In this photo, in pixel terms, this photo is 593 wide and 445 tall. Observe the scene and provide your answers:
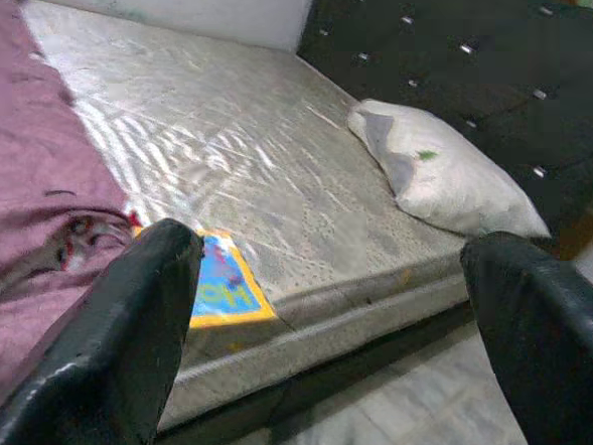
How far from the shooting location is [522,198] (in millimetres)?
986

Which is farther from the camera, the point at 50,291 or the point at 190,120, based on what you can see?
the point at 190,120

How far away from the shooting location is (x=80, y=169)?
656 millimetres

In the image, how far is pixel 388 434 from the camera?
94.4cm

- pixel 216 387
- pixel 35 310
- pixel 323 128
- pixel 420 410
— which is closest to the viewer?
pixel 35 310

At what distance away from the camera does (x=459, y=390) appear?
1.119 metres

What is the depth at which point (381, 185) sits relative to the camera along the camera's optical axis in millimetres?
1070

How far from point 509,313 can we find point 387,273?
71.7 cm

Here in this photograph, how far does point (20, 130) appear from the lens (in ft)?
2.265

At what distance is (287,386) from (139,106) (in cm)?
70.8

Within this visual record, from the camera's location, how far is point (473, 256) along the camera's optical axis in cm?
9.6

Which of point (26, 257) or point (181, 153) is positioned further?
point (181, 153)

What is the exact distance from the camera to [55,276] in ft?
1.551

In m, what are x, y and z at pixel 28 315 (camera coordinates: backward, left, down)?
(-0.424, 0.278, 0.097)

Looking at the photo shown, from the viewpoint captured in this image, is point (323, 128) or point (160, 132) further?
point (323, 128)

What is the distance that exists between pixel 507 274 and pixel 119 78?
1144mm

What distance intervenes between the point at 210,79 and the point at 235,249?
0.784m

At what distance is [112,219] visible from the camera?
55.3 cm

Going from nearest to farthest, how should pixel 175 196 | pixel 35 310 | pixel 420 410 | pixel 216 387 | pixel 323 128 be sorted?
1. pixel 35 310
2. pixel 216 387
3. pixel 175 196
4. pixel 420 410
5. pixel 323 128

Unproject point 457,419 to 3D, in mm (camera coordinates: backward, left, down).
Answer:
(-1041, -415, 507)

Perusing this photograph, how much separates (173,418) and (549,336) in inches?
25.28

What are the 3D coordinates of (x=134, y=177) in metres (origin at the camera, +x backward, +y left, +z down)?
(-0.742, 0.295, -0.082)

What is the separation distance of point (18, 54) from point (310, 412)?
1018mm
